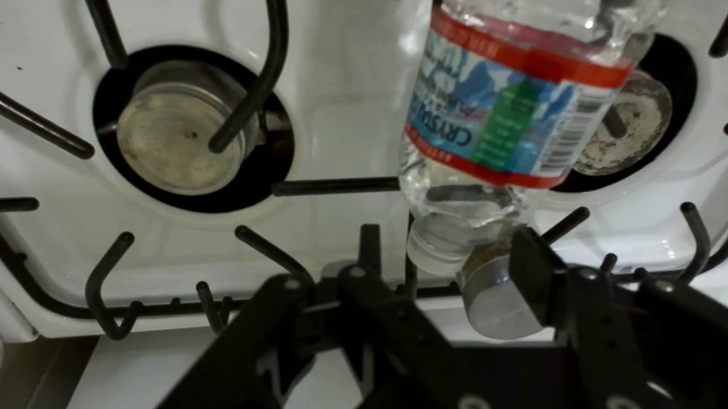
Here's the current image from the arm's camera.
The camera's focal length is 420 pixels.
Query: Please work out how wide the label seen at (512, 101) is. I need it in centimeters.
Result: 5.8 centimeters
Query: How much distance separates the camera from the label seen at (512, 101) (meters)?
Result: 0.121 meters
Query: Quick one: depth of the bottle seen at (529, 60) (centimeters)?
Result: 11.4 centimeters
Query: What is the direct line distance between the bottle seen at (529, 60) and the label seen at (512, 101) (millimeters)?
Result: 12 millimeters
